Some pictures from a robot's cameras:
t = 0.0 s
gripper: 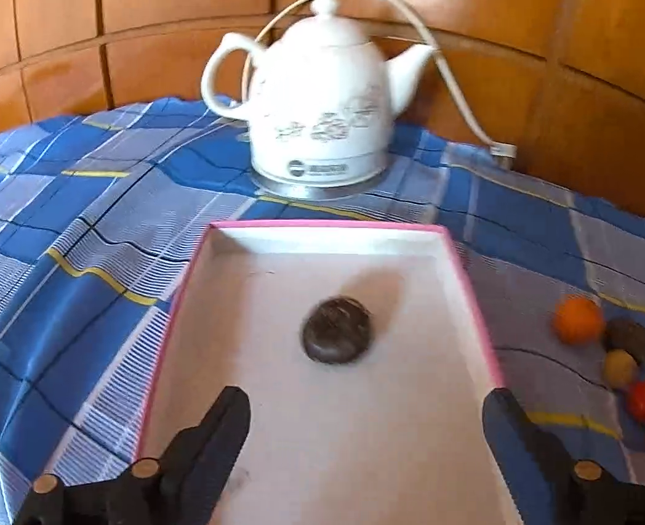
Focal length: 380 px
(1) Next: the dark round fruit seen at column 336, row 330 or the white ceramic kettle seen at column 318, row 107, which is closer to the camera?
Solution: The closer one is the dark round fruit.
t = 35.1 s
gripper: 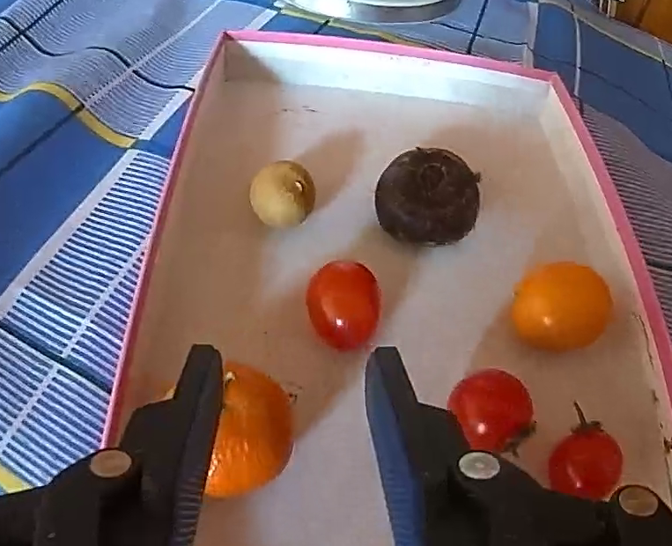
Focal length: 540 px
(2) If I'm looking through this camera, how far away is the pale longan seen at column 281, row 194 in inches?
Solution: The camera is 8.0 inches from the pale longan seen at column 281, row 194.
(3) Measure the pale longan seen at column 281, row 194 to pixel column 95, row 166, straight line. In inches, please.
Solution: Close to 3.8 inches.
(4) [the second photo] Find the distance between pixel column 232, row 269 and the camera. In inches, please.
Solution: I'd say 8.1 inches.
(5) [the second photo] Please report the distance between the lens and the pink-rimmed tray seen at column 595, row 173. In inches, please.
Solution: I'd say 9.1 inches.
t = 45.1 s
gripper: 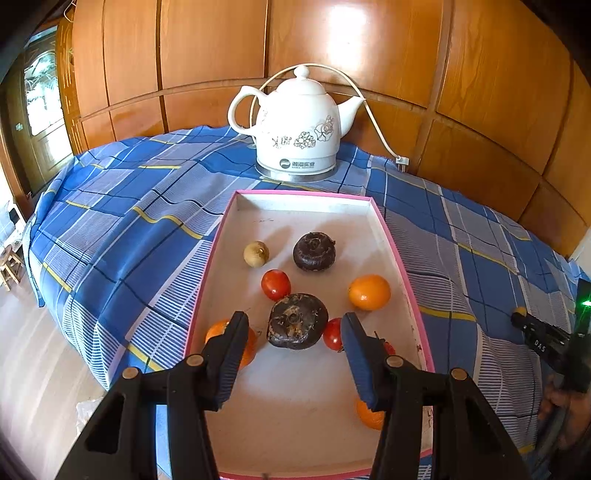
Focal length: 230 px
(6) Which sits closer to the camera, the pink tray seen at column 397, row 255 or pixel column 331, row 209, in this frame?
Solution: It looks like the pink tray seen at column 397, row 255 is nearer.
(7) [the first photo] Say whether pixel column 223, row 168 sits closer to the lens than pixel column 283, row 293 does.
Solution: no
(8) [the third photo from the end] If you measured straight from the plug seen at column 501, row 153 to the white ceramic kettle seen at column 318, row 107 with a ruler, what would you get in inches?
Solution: The distance is about 10.7 inches.
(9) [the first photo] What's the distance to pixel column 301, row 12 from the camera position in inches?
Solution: 17.6 inches, roughly.
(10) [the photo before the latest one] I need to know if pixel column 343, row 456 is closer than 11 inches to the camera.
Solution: yes
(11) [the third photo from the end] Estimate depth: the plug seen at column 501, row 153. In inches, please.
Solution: 17.6 inches.
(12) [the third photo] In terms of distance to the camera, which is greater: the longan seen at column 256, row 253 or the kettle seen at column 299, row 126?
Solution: Farther: the kettle
